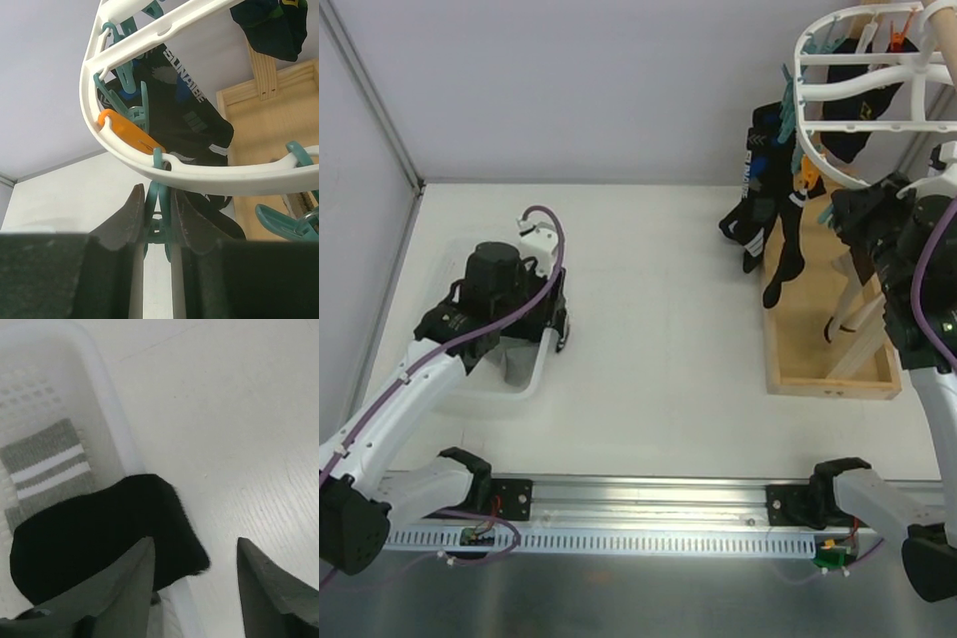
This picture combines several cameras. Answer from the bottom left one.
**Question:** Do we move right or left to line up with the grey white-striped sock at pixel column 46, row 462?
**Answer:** left

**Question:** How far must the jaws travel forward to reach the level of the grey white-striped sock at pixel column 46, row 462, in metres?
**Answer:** 0.162 metres

